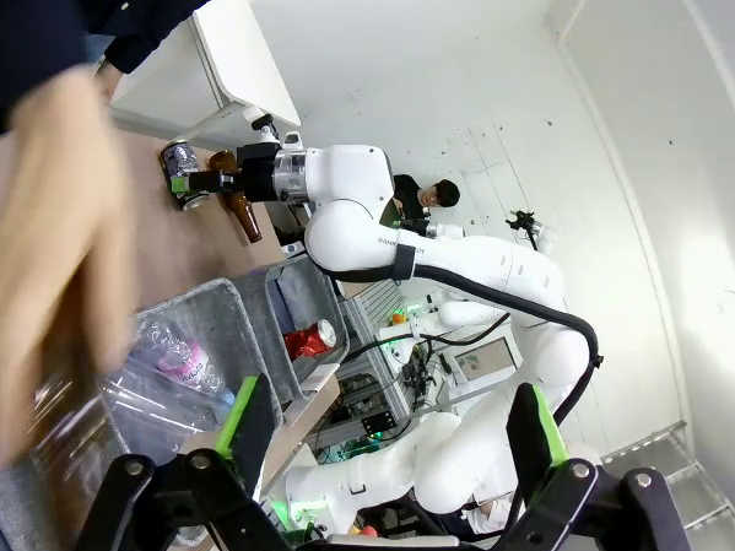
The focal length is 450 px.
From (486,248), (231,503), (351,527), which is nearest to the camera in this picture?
(231,503)

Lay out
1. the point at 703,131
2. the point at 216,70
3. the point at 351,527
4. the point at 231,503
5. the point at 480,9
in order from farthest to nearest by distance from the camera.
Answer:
the point at 480,9 > the point at 703,131 > the point at 216,70 > the point at 351,527 > the point at 231,503

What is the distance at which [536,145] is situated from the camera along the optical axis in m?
2.528

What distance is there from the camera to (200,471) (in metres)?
0.095

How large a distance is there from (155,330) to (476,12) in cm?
250.6

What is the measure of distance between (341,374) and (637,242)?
6.296 feet

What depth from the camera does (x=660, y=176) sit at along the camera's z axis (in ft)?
6.534

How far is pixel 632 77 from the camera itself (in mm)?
1902

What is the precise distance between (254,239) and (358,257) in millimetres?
359

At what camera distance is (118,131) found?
60.3cm

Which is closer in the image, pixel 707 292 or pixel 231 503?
pixel 231 503

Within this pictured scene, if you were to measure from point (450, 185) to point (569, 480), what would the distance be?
2585 mm

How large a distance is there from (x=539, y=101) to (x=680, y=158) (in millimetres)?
1022

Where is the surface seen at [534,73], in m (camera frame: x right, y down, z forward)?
(1.066, -1.293, 2.505)

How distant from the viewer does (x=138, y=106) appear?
1.919 meters

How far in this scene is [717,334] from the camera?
5.856ft

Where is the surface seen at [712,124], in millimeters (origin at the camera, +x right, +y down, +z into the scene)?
(1491, -657, 1429)

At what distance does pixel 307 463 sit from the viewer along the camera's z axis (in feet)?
3.203

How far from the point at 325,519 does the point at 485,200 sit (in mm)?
2199

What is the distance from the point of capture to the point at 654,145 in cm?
194.8

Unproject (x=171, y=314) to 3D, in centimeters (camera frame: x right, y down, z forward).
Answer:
(-25.7, 5.1, 54.3)

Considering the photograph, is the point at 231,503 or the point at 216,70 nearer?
the point at 231,503

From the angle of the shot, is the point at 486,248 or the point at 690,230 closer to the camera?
the point at 486,248
